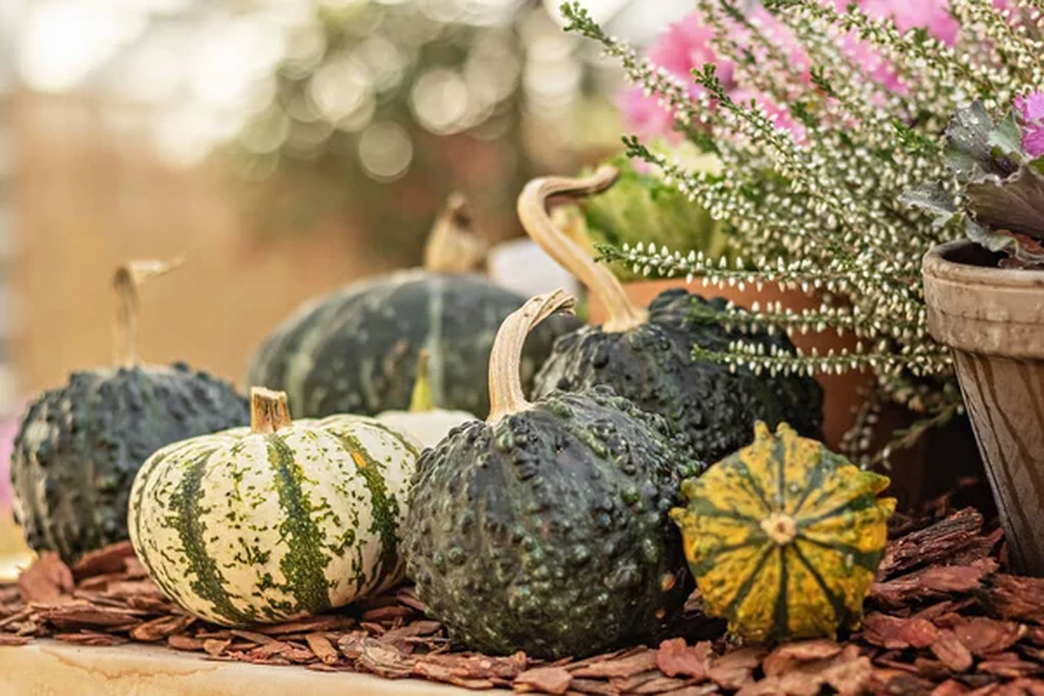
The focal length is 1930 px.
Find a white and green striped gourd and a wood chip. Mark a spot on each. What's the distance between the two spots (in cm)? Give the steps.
White and green striped gourd: pixel (275, 514), depth: about 76.9 cm
Wood chip: pixel (931, 543), depth: about 75.7 cm
Gap across the image: about 25.9 cm
Depth gap = 76.9 - 75.7 = 1.2 cm
Total distance = sqrt(gap across the image^2 + depth gap^2) = sqrt(25.9^2 + 1.2^2) = 25.9 cm
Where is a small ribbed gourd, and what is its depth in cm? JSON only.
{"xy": [108, 434], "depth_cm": 90.2}
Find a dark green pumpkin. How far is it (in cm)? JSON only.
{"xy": [548, 519], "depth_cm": 69.8}
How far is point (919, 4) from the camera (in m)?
0.90
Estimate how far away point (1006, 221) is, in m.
0.70
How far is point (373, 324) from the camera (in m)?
1.09
